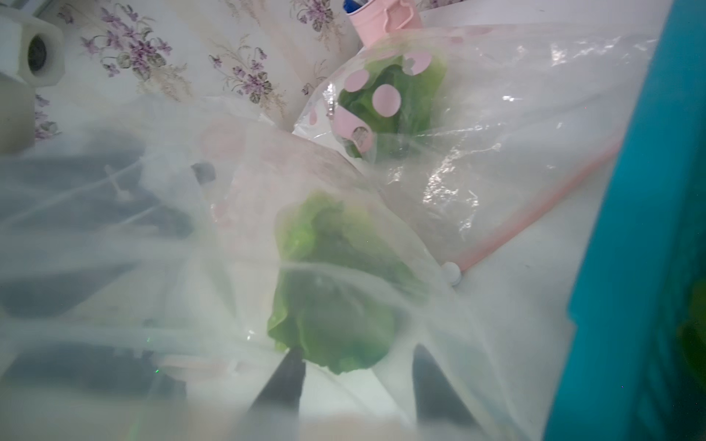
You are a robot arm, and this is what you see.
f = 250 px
[request] Starting from the current fingertip position, how should the arm move in the gripper frame to reach the pink pen cup? Measure in inches.
[reply] right 1 in, up 7 in and forward 14 in
